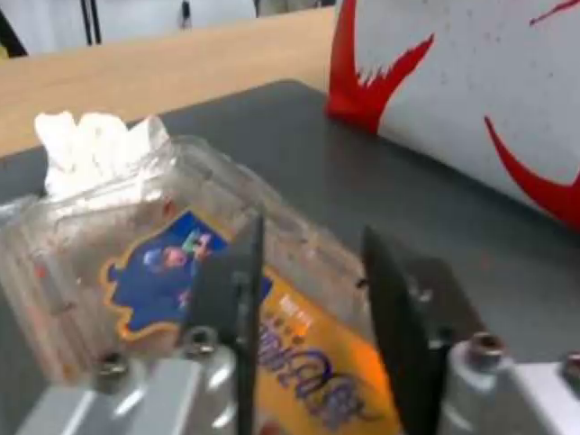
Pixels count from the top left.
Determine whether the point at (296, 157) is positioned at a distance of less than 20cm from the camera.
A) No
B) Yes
A) No
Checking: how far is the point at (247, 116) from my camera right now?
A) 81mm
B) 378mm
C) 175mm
B) 378mm
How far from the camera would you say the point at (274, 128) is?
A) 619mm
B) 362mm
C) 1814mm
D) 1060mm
B) 362mm
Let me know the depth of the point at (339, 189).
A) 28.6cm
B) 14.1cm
A) 28.6cm
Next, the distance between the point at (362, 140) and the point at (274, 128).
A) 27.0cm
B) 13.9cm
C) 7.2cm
C) 7.2cm
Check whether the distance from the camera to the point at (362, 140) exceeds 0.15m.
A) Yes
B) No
A) Yes
